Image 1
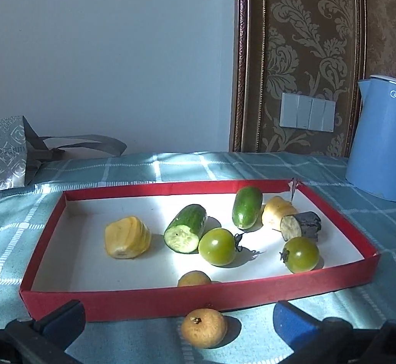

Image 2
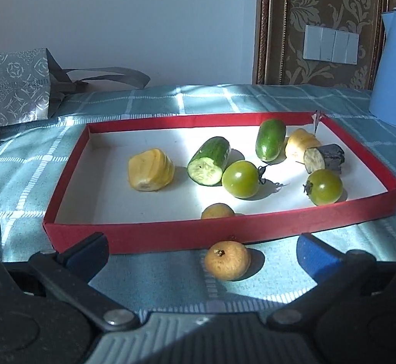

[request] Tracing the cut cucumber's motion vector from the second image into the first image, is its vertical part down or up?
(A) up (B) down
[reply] B
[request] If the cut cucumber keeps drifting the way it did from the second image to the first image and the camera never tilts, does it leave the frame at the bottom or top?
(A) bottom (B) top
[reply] A
